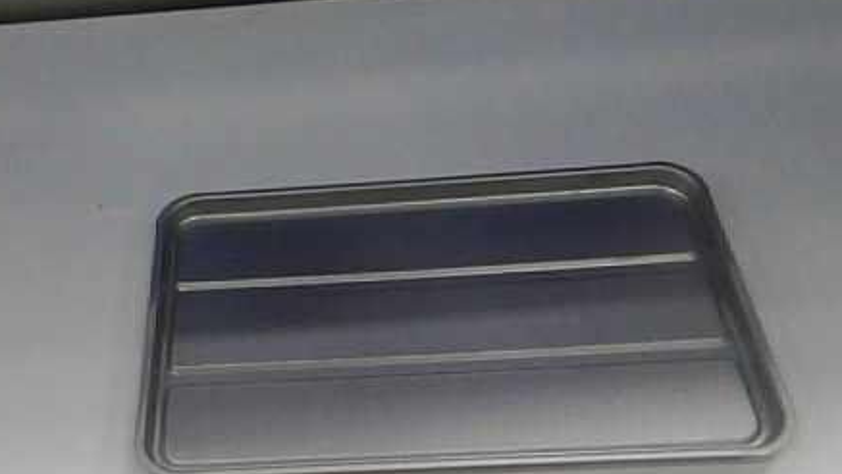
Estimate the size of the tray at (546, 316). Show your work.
Actual size: about 23.2 cm
Edge pixels: (148, 333), (749, 309)
Apparent size = sqrt((749 - 148)^2 + (333 - 309)^2) = 601 px
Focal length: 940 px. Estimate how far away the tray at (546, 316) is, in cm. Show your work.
Depth = focal length * actual size / apparent size = 940 * 23.2 / 601 = 36.3 cm
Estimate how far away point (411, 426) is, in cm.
34.6
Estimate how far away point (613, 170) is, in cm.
40.2
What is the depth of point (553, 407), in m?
0.348
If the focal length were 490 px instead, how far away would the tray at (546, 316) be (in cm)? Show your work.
Depth = focal length * actual size / apparent size = 490 * 23.2 / 601 = 18.9 cm
